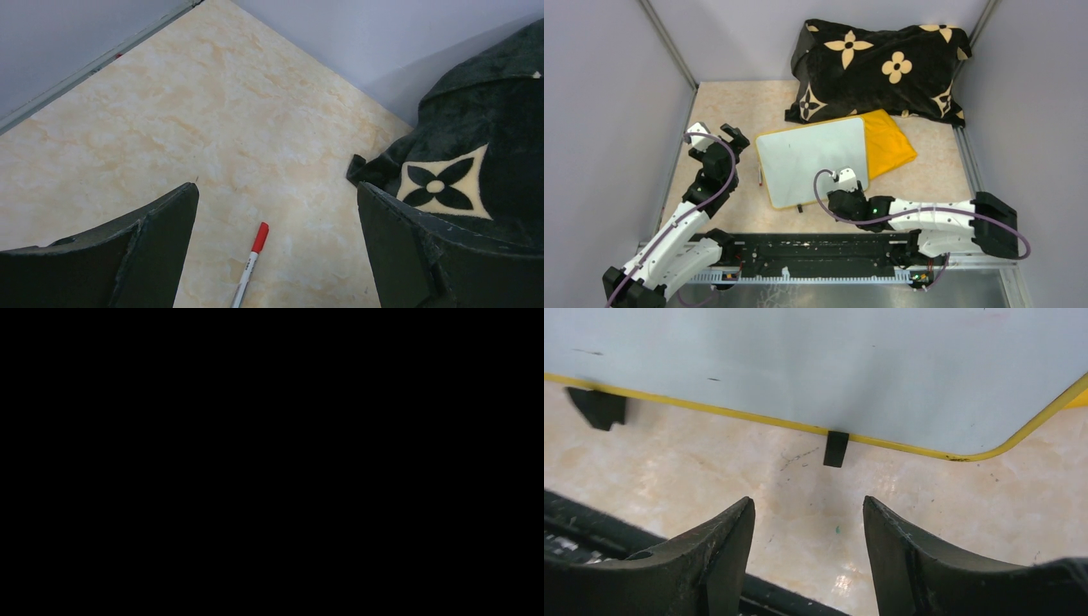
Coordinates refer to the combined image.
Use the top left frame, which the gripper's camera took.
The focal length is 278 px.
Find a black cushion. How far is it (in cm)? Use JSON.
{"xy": [493, 116], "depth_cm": 39.4}
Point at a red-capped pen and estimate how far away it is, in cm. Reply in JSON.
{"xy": [252, 262], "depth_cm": 34.9}
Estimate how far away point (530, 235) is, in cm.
39.0
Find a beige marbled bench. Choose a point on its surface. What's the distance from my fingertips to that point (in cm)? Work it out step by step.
Where the fingertips would meet: pixel (276, 189), depth ≈ 14.9 cm
Beige marbled bench: pixel (192, 116), depth ≈ 42.7 cm
Ahead = object depth − fingertip depth = 42.7 − 14.9 = 27.8 cm
Right of the fingertips ≈ -12.9 cm
Down from the fingertips ≈ -7.7 cm
Straight-line distance = √(ahead² + right² + down²) = √(27.8² + (-12.9)² + (-7.7)²) = 31.6 cm
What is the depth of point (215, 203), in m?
0.377
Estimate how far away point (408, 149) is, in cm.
48.1
